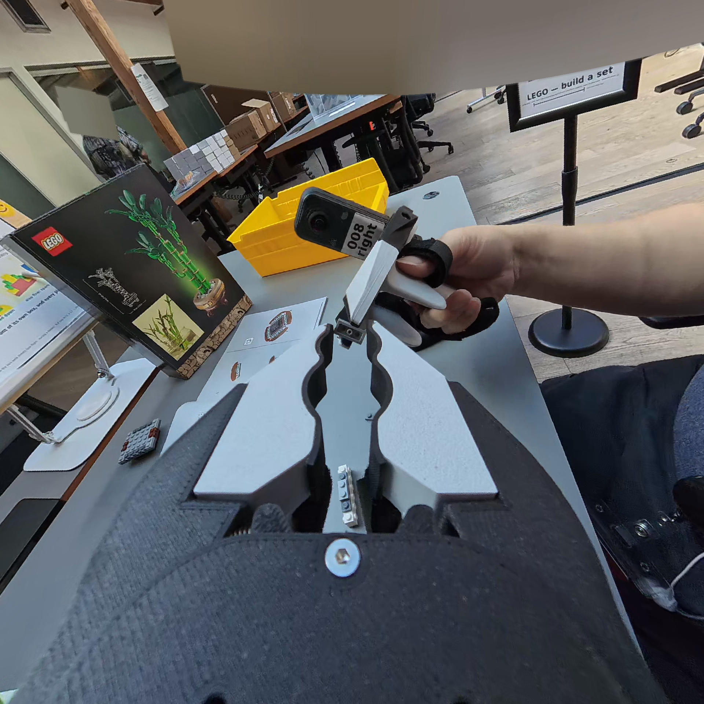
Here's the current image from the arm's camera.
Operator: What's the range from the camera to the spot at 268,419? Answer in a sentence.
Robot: Seen from the camera, the spot at 268,419 lies at a depth of 8.2 cm.
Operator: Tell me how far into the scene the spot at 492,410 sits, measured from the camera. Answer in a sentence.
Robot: The spot at 492,410 appears at a camera distance of 26.9 cm.
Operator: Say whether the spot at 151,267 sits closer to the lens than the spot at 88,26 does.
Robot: Yes
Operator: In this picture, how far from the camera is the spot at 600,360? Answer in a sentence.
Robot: From the lens, the spot at 600,360 is about 102.0 cm away.
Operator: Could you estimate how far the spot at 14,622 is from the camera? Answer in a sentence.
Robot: The spot at 14,622 has a depth from the camera of 29.8 cm.
